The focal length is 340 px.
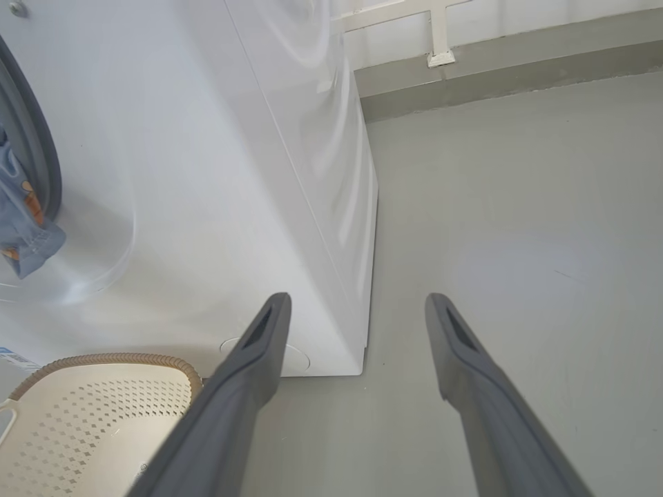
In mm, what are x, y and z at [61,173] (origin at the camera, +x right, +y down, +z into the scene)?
(-201, -56, 258)

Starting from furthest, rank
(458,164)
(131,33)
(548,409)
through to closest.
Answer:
(458,164) > (548,409) > (131,33)

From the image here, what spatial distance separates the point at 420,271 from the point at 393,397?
0.638ft

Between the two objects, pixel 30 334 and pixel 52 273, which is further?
pixel 30 334

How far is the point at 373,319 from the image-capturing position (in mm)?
485

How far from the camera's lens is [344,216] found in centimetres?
39.3

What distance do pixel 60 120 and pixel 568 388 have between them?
19.78 inches

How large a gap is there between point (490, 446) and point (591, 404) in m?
0.382

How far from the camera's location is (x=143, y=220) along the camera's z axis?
0.252 m

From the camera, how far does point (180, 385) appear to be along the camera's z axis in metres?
0.400

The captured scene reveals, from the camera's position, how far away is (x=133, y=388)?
1.444 feet

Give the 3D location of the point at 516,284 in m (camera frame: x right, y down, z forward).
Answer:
(0.252, 0.049, 0.455)

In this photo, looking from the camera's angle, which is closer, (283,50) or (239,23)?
(239,23)

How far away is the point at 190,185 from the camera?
0.222m

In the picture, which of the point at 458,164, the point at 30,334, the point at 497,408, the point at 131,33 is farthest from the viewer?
the point at 458,164

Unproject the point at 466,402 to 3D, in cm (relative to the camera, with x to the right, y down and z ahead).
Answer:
(3.0, 3.4, 7.4)

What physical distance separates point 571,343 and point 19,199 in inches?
21.30

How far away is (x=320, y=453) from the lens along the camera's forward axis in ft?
1.259

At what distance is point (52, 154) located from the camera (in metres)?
0.245

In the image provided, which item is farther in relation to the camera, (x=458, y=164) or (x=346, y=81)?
(x=458, y=164)

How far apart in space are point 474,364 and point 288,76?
259mm

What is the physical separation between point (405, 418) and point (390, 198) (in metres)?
0.404

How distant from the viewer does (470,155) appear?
68.6 centimetres
